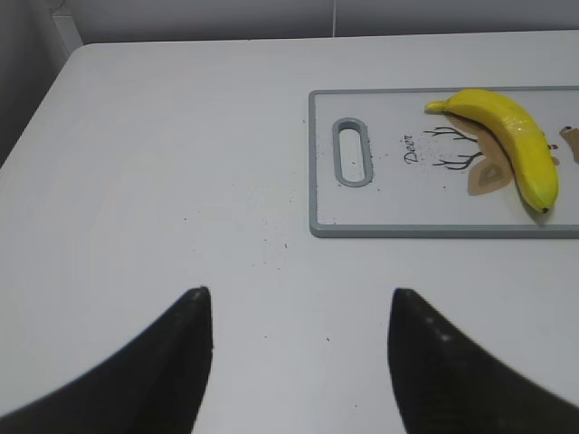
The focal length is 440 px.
Question: How far off is the banana at 521,137 from the hand's fingertips? (in cm)
Answer: 41.6 centimeters

